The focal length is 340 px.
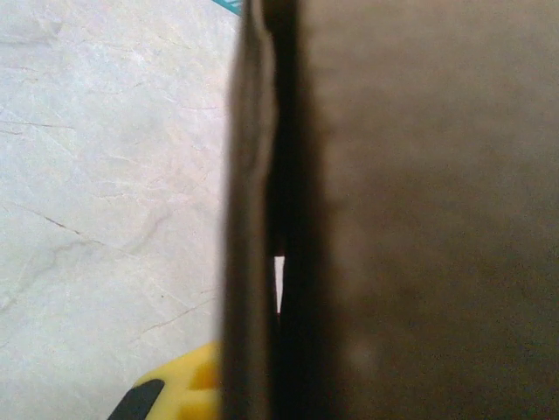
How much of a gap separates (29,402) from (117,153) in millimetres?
139

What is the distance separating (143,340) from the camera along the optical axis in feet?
0.61

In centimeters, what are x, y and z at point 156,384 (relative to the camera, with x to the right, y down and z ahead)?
(-2.1, 3.1, 6.1)

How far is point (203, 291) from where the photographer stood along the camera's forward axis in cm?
22.5

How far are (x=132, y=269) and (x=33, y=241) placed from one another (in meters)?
0.05

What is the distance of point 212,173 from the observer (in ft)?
0.90

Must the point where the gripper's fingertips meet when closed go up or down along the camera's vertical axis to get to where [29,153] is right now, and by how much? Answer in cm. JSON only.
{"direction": "up", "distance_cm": 6.6}

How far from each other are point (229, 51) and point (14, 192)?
270 millimetres

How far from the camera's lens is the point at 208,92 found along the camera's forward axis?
0.31 metres

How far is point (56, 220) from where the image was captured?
176 mm

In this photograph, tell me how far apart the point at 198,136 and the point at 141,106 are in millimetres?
50

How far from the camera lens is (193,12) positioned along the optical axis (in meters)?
0.35

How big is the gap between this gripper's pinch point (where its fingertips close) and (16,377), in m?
0.12

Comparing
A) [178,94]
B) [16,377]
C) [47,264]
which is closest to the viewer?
[16,377]

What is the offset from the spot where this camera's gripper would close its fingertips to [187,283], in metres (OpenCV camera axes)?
(-0.056, 0.011, 0.126)

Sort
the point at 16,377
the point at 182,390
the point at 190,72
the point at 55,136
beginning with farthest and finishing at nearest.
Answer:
the point at 190,72
the point at 55,136
the point at 16,377
the point at 182,390

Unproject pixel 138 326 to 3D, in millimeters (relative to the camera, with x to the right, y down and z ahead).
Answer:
(-74, 63, 186)

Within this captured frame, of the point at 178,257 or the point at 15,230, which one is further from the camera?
the point at 178,257

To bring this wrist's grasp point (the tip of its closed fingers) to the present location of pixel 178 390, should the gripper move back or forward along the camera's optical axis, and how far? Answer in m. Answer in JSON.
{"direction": "back", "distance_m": 0.033}

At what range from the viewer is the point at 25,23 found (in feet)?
0.68

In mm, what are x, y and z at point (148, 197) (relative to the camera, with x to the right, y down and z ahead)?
(-82, -9, 223)

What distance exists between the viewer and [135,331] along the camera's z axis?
0.603 ft

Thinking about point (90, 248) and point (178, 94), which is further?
point (178, 94)

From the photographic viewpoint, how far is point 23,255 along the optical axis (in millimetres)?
160

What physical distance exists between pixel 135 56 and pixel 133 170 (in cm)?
10.2

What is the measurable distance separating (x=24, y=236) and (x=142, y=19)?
0.695 feet
